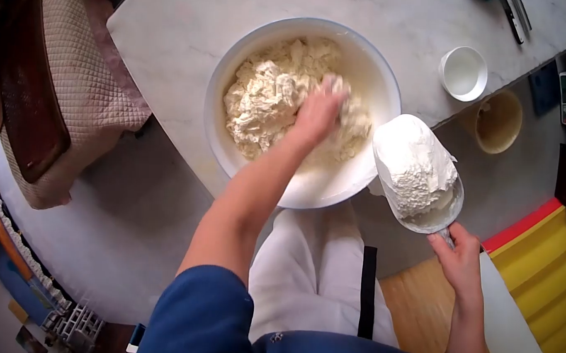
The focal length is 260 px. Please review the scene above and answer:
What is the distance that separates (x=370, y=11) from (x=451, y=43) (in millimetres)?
216

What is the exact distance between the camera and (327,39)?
1.418 feet

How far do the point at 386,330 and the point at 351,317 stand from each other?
0.099 meters

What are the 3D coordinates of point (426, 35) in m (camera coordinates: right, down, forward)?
(0.324, -0.329, 0.458)

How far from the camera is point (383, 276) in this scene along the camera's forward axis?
1499mm

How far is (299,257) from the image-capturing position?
0.584m

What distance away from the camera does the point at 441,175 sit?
11.17 inches

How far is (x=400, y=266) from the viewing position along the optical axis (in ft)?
4.394

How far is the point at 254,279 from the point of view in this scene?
53.0 cm

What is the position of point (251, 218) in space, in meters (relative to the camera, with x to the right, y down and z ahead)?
(-0.042, 0.054, 0.328)

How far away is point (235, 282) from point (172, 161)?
37.05 inches

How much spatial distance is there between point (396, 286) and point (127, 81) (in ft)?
5.783

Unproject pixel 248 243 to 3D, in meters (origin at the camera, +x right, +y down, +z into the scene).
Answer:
(-0.047, 0.087, 0.323)

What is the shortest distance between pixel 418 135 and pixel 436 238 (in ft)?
0.530

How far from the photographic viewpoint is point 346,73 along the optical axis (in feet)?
1.599

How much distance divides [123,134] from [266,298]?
0.868m

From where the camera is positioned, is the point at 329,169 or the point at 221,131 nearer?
the point at 221,131

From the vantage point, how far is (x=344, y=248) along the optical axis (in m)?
0.687

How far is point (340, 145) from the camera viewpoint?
21.72 inches
